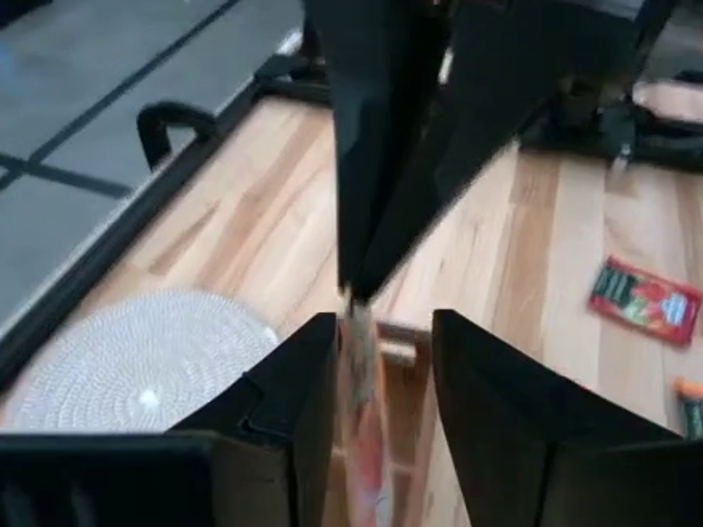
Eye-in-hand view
To touch the held sachet seen at <362, 433>, the robot must shift its gripper 1 centimeter to the left, 3 centimeters down and 0 centimeters forward.
The TCP reaches the round white disc seen at <138, 361> after a tool-frame translation of 16 centimeters to the left, 15 centimeters down and 23 centimeters forward.
